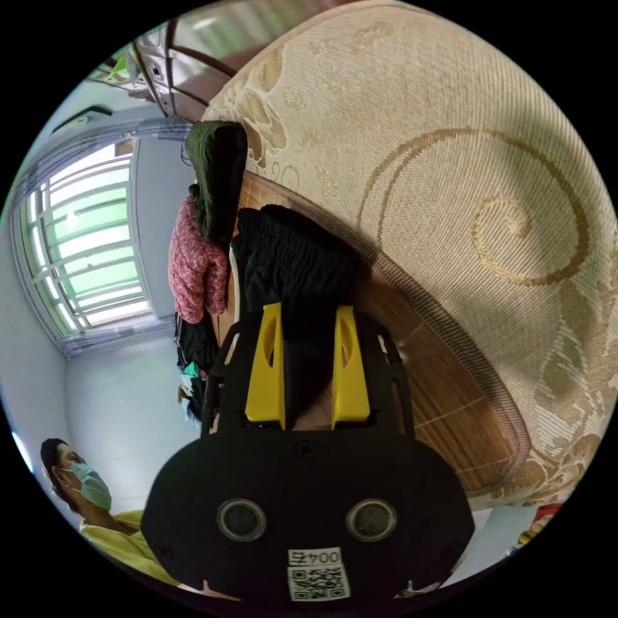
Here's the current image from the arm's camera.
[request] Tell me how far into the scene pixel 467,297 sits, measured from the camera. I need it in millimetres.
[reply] 99 millimetres
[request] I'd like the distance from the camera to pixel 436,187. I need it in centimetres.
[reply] 8.2 centimetres
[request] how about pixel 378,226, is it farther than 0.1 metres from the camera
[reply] yes
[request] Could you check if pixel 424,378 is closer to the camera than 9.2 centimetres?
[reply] no
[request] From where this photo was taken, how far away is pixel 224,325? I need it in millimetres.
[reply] 759 millimetres
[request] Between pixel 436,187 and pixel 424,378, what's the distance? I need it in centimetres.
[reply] 15.6 centimetres
